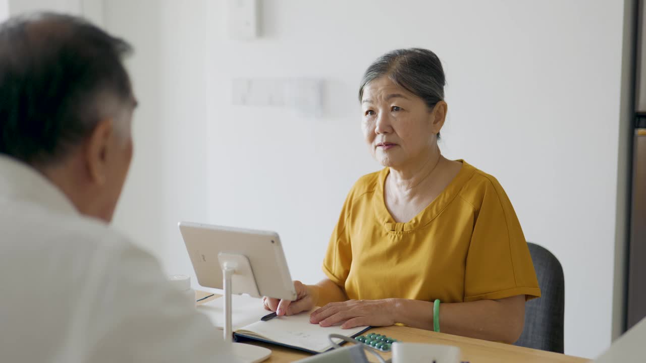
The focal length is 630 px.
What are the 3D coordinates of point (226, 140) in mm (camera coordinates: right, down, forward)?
(-522, -223, 3432)

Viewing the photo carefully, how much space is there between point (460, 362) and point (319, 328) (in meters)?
0.38

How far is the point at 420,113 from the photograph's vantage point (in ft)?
5.91

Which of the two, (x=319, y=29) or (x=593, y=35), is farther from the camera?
(x=319, y=29)

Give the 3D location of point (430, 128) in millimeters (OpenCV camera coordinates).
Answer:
(311, -155, 1837)

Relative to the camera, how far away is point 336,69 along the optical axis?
9.98 ft

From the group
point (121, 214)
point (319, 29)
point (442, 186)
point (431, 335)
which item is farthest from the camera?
point (121, 214)

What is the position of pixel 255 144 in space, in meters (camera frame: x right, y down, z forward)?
(-0.35, -0.19, 3.33)

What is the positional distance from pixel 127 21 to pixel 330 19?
1440mm

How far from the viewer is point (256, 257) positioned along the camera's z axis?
1.40 metres

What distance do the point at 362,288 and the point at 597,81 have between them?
1.28 meters

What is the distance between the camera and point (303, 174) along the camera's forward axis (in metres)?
3.19

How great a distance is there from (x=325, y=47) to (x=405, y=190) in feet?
4.53

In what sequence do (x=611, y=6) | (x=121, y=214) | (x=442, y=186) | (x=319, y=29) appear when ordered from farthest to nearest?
1. (x=121, y=214)
2. (x=319, y=29)
3. (x=611, y=6)
4. (x=442, y=186)

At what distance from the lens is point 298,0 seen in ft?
10.2

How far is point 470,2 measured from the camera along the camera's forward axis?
8.69 ft

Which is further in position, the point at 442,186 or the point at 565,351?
the point at 565,351

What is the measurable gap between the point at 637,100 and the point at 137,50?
272 cm

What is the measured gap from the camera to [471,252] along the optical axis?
1.71 metres

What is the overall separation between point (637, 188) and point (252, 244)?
1682mm

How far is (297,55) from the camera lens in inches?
124

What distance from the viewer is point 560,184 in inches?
99.0

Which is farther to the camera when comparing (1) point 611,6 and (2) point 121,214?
(2) point 121,214
